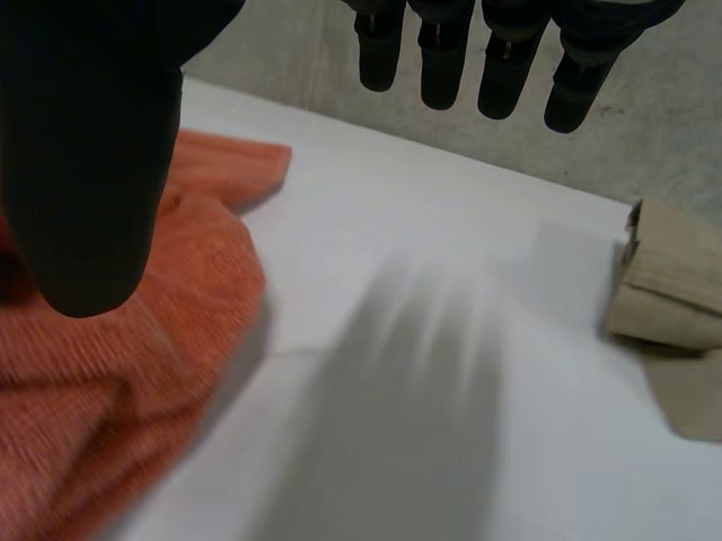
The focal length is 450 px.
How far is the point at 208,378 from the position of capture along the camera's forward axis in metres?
0.194

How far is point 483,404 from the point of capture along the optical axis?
0.224 m

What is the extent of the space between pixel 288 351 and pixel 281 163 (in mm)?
263

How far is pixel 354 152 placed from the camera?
54.9cm

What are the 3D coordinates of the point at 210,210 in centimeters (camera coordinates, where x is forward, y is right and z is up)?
(29.4, -9.7, 3.8)

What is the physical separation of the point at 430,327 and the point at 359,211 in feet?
0.521

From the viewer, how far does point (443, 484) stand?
0.597ft

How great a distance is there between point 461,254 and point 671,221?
16.3 cm

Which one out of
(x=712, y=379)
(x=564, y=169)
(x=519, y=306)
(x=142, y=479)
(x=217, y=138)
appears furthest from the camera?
(x=564, y=169)

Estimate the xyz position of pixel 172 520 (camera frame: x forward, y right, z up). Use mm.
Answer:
(152, -64, -88)

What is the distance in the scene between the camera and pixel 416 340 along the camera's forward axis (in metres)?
0.256

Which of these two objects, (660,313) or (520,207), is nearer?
(660,313)

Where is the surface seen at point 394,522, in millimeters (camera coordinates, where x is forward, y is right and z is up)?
(165, 14, -96)

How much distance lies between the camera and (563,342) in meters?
0.282

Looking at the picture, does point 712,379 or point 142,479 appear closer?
point 142,479

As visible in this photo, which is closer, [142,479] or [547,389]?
[142,479]

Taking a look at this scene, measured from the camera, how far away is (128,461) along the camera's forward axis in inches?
6.35

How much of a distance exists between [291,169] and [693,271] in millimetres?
341

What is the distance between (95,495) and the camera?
0.152 metres

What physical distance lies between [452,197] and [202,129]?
11.75 inches

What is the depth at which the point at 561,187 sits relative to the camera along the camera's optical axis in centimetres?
61.0

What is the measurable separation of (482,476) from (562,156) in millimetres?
538

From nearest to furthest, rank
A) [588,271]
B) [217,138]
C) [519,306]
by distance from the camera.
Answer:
[519,306] < [588,271] < [217,138]
